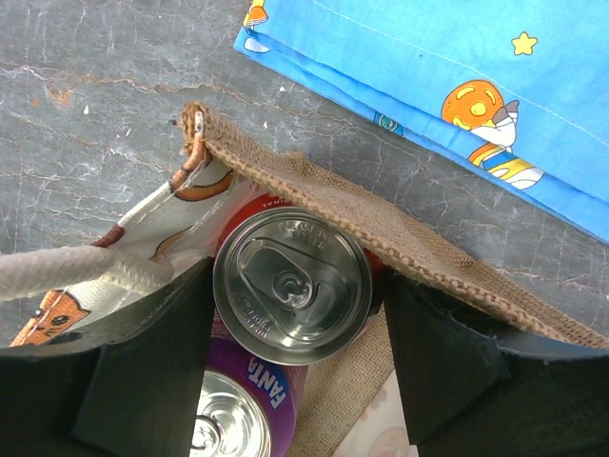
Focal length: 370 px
Is point column 281, row 218 further back in the scene than point column 588, row 200? Return JSON.

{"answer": false}

In the actual world, point column 306, row 131 is how far from point column 459, row 15? Measure in m. Return JSON.

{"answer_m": 0.105}

When you look at this picture and think about how far things are from the camera, which would you say is nearer, point column 459, row 15 or point column 46, row 149? Return JSON.

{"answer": "point column 459, row 15"}

Point column 281, row 218 is how far from point column 588, row 200? Measure in m. Return JSON.

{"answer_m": 0.194}

Estimate the depth separation of point column 306, row 131 relative to point column 136, row 210. Measure in m. Return JSON.

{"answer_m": 0.142}

